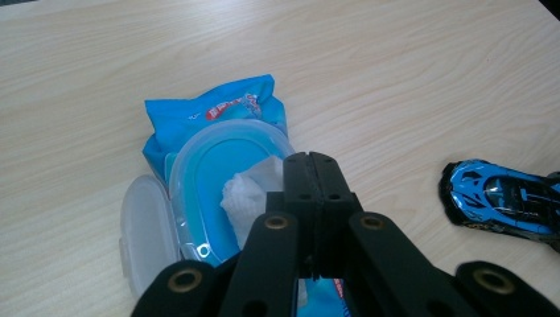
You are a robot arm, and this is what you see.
What distance separates the spot at (193, 180) from the camera? Answer: 18.1 cm.
Estimate, in the real 3D scene, the distance from the spot at (470, 159) to the spot at (511, 128). Answer: 8.5 cm.
From where the camera is, is the spot at (408, 182) the more distant one compared to the spot at (511, 128)? (yes/no) Answer: No.
Tell me whether the spot at (470, 159) is closer to the camera than the spot at (0, 239). (yes/no) Answer: No.
Could you figure out which of the spot at (17, 241) and the spot at (89, 48) is farther away? Answer: The spot at (89, 48).
